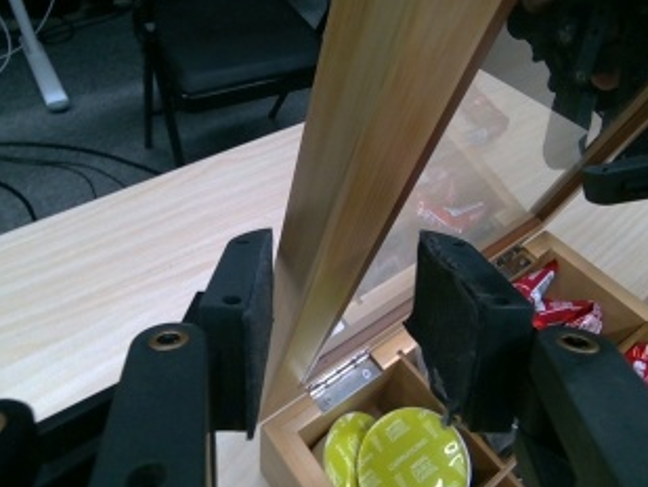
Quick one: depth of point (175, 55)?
Approx. 0.950 m
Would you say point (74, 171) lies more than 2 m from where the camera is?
No
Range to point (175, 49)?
Approx. 0.965 m
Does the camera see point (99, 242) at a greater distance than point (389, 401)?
Yes
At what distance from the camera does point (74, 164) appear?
Approx. 1.306 m
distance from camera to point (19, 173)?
Approx. 1.259 m
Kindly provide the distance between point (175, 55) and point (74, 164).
Approx. 0.573 m
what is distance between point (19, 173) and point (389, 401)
Approx. 1.379 m
